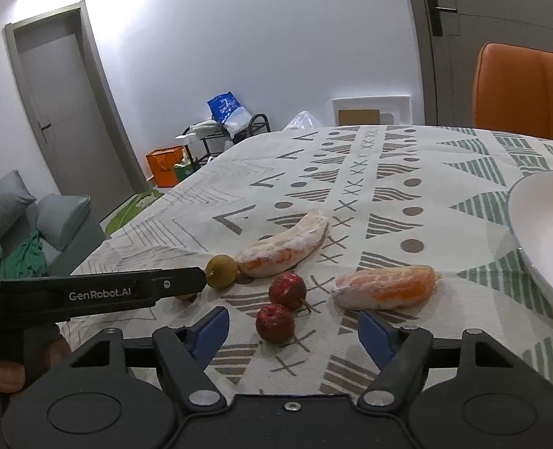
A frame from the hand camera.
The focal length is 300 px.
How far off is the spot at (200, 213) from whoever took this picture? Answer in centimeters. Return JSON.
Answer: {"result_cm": 33.5}
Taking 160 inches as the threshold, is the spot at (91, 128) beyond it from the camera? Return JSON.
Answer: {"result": false}
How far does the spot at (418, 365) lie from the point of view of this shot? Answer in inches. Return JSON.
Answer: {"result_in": 2.6}
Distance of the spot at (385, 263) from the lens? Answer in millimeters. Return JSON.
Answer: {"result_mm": 206}
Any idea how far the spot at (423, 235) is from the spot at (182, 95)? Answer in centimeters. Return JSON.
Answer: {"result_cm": 224.3}
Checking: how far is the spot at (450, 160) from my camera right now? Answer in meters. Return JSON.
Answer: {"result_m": 0.301}
